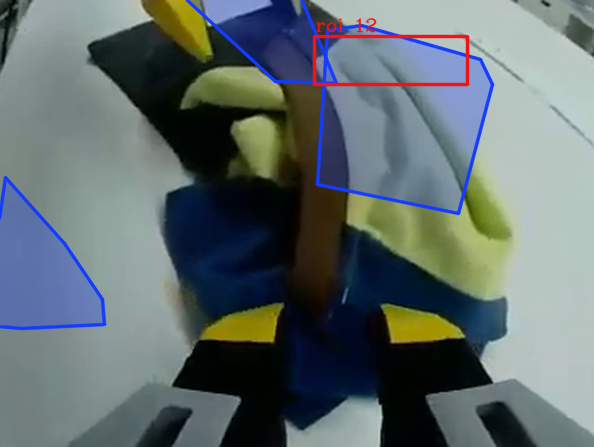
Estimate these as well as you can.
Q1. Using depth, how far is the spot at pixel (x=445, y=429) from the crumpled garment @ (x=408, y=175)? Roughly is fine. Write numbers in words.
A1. One hundred two millimetres

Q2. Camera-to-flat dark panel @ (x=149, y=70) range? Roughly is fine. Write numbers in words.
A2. Two hundred thirty-two millimetres

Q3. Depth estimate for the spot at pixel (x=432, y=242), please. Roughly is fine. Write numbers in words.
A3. One hundred twenty-six millimetres

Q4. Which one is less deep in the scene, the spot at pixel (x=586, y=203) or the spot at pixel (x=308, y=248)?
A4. The spot at pixel (x=308, y=248)

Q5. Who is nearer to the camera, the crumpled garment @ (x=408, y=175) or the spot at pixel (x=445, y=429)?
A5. The spot at pixel (x=445, y=429)

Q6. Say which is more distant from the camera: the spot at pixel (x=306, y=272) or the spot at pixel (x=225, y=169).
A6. The spot at pixel (x=225, y=169)

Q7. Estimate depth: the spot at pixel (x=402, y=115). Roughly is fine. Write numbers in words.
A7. One hundred forty-four millimetres

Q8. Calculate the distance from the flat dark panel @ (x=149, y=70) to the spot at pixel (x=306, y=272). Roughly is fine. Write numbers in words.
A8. Two hundred six millimetres

